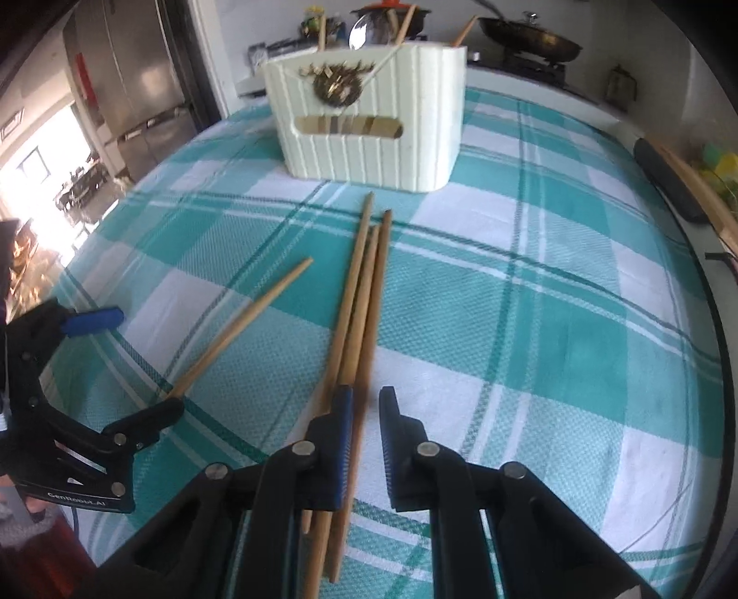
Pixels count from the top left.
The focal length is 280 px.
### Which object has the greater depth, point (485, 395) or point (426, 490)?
Point (485, 395)

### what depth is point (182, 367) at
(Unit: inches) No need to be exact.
Approx. 6 inches

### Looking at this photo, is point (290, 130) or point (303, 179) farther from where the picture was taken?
Point (303, 179)

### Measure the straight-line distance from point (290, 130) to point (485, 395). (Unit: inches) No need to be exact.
Approx. 10 inches

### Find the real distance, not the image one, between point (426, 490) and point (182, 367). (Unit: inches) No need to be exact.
Approx. 6 inches

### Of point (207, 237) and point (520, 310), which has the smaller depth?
Point (520, 310)

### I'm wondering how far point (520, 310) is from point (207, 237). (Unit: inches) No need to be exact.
Approx. 10 inches

